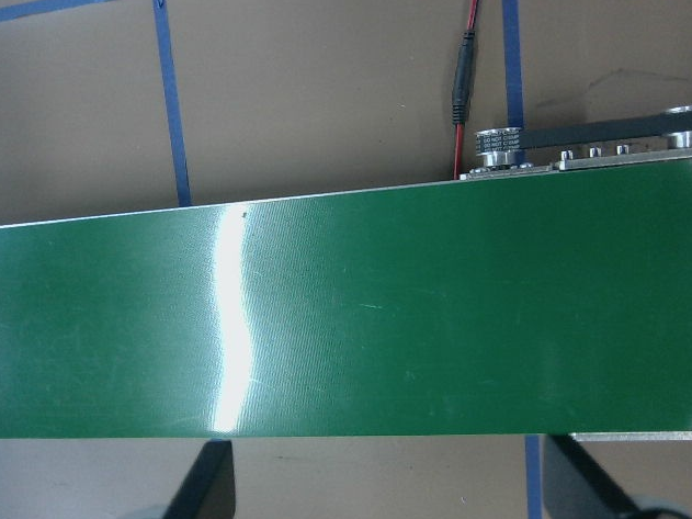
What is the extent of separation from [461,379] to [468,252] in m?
0.07

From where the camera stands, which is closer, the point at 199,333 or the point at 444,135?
the point at 199,333

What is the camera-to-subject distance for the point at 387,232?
291 mm

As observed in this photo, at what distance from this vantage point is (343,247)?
0.975 ft

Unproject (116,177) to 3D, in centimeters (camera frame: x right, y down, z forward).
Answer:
(-17.6, -6.3, 39.0)

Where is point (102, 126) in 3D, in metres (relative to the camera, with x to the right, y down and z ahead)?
(-0.185, -0.101, 0.386)

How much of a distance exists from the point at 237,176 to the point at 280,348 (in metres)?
0.14

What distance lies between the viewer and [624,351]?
0.909ft

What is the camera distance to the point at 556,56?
32.3 centimetres

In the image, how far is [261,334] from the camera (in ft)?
1.03

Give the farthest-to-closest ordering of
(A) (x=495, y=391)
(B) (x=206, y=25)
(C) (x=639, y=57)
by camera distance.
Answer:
(B) (x=206, y=25)
(C) (x=639, y=57)
(A) (x=495, y=391)

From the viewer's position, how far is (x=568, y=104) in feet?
1.07

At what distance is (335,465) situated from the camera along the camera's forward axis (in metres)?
0.40

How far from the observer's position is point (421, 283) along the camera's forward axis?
292 mm

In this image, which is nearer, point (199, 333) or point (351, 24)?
point (199, 333)

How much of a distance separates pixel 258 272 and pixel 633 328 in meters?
0.21

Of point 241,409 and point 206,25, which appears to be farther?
point 206,25

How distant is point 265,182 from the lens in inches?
14.57

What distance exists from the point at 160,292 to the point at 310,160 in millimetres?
136

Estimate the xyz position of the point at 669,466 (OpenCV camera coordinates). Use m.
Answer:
(0.226, 0.145, 0.350)

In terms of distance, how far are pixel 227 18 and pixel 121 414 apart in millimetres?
281

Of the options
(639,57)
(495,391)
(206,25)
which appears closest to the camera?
(495,391)

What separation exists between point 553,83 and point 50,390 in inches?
15.39
